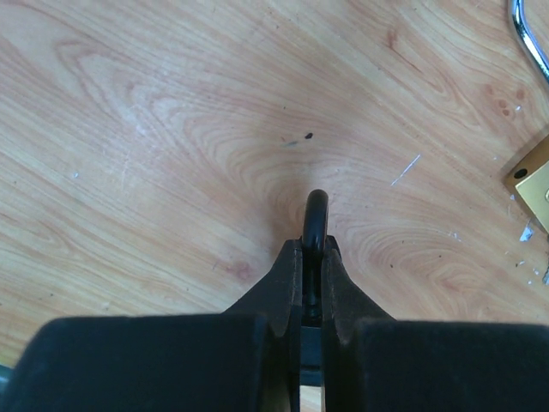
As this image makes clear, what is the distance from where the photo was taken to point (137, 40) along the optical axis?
0.167m

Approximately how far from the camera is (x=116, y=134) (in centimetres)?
18.0

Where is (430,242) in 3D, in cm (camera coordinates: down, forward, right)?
(2.1, 20.9, 9.2)

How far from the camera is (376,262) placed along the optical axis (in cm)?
21.1

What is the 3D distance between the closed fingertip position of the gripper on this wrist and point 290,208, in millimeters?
53

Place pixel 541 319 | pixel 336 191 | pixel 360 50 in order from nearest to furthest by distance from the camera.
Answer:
1. pixel 360 50
2. pixel 336 191
3. pixel 541 319

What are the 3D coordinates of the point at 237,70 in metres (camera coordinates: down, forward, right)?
(-0.062, 0.173, -0.017)

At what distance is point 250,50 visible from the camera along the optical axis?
0.171 m

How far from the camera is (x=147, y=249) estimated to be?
0.200 meters

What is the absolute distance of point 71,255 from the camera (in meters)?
0.198

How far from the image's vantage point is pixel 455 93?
0.182 m

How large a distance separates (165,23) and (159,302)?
140 millimetres

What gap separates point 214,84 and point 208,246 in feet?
0.270

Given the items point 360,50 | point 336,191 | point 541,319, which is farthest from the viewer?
point 541,319

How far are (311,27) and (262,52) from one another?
0.026 meters

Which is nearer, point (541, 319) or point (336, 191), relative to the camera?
point (336, 191)

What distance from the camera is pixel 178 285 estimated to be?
0.208 metres

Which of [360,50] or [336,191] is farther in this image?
[336,191]

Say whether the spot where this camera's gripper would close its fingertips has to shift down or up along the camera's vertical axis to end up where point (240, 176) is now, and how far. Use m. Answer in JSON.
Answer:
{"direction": "up", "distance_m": 0.035}

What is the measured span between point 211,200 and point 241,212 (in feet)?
0.054

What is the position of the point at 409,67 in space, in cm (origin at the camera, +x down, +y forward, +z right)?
(-6.8, 17.6, 6.6)

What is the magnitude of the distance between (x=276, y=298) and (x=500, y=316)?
0.699 ft

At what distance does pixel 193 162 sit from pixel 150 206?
3.1cm

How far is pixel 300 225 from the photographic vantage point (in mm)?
201

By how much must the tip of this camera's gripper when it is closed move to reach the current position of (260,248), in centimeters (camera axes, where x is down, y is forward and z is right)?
(0.3, 5.5, -2.3)

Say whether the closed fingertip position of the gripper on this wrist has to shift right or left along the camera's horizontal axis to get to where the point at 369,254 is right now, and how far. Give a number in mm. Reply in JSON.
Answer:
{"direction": "right", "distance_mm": 39}
